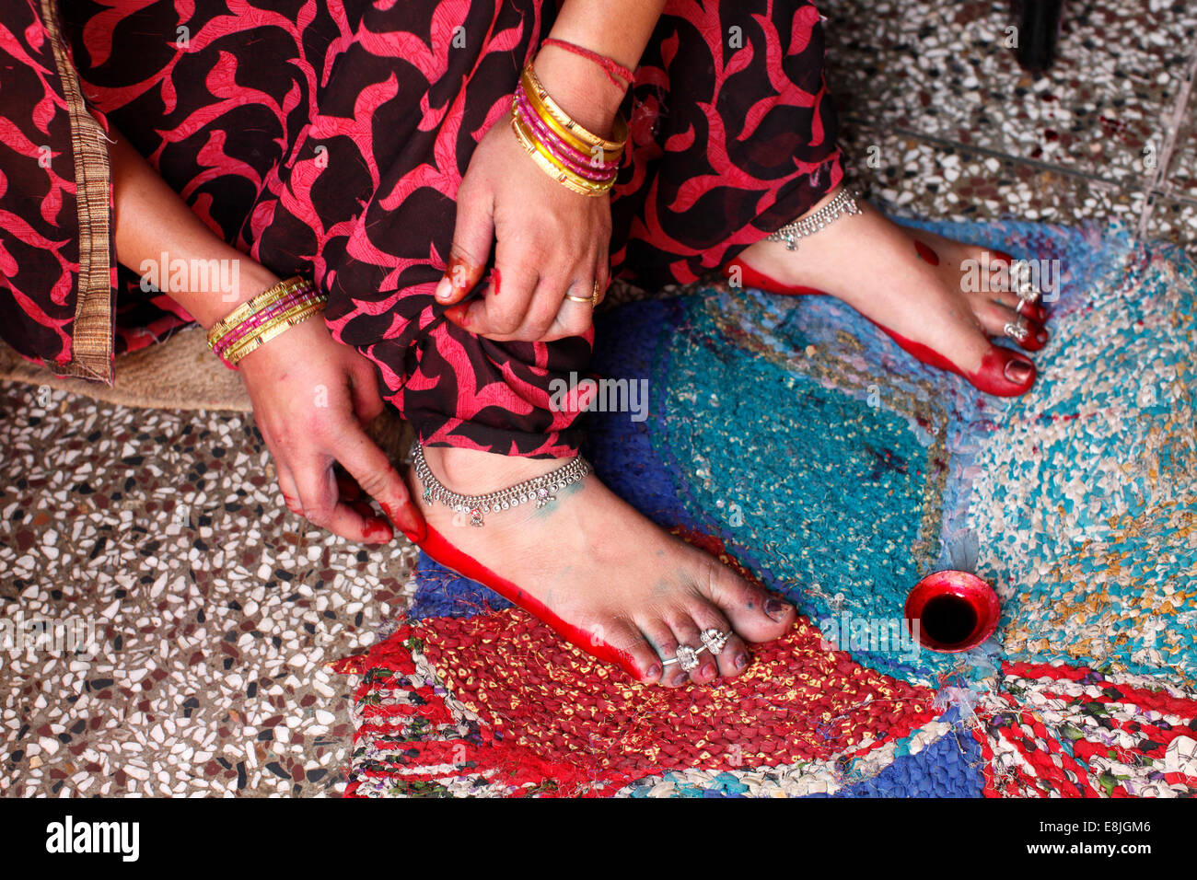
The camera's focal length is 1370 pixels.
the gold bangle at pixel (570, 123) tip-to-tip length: 69mm
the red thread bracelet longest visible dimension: 53mm
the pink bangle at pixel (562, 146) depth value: 751mm
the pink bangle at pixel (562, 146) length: 65mm
